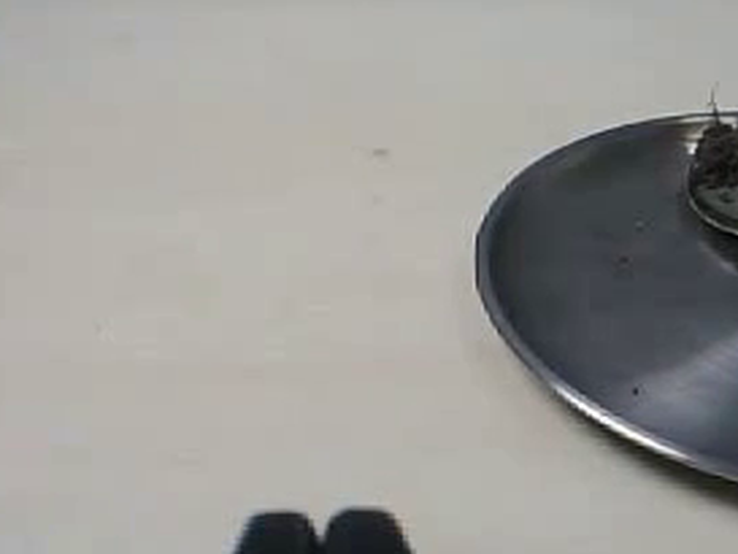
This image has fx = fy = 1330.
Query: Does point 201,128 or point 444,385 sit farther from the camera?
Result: point 201,128
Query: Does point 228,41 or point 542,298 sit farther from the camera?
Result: point 228,41
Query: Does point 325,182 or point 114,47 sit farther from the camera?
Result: point 114,47
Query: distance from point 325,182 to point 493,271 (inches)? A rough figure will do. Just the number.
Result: 4
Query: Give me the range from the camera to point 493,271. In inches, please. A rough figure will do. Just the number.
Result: 17
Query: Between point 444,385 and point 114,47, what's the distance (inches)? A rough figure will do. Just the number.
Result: 11
